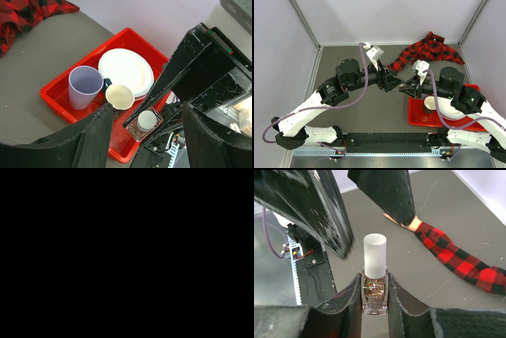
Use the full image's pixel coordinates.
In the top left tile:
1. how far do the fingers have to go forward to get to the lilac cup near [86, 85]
253 mm
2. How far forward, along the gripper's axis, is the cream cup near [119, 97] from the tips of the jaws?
218 mm
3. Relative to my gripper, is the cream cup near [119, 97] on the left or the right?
left
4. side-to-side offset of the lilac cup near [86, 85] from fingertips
left: 178 mm
